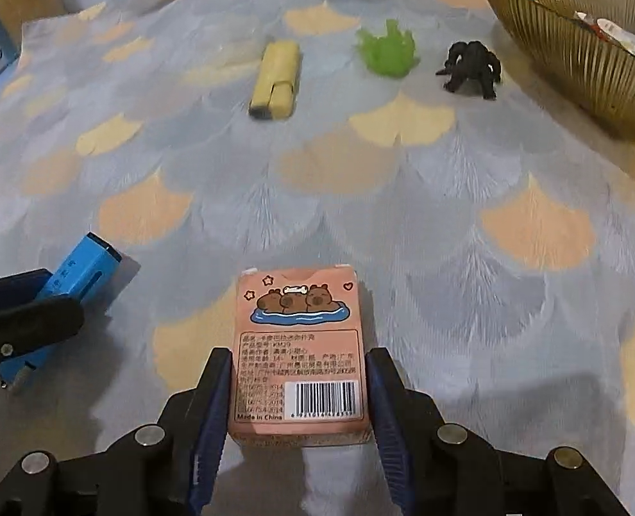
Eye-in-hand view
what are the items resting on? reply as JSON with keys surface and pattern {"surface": "cloth-covered table", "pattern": "scallops in grey-blue, yellow and orange"}
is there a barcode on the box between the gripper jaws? Yes, there's a barcode on it.
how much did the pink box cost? Can't tell from the photo.
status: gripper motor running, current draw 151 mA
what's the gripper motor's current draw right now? 151 mA
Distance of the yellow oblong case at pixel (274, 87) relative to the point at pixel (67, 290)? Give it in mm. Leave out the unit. 154
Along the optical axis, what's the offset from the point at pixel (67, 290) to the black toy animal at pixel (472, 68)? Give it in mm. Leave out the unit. 53
